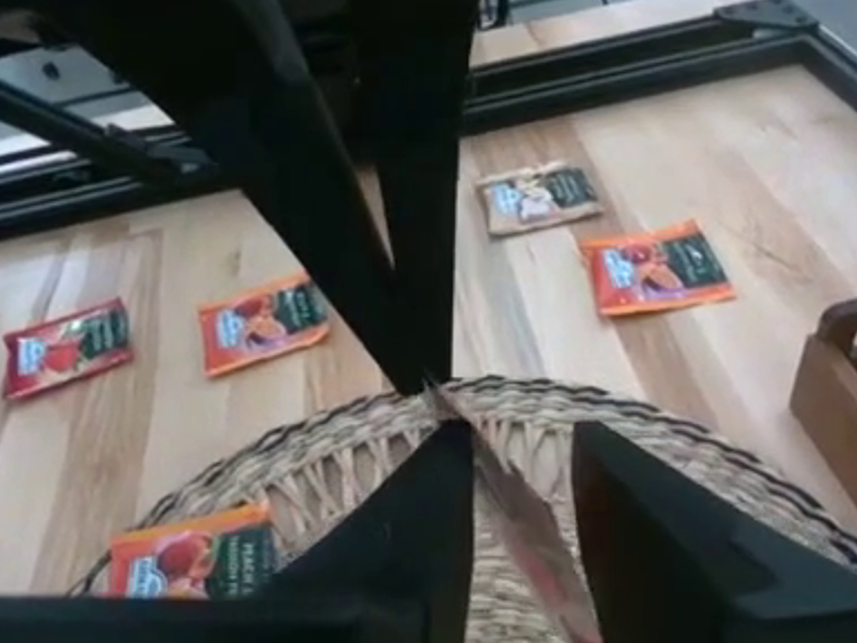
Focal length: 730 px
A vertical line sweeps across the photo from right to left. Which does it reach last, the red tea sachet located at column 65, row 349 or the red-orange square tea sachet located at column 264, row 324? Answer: The red tea sachet.
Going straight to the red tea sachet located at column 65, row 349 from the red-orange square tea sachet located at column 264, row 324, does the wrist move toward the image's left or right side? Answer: Left.
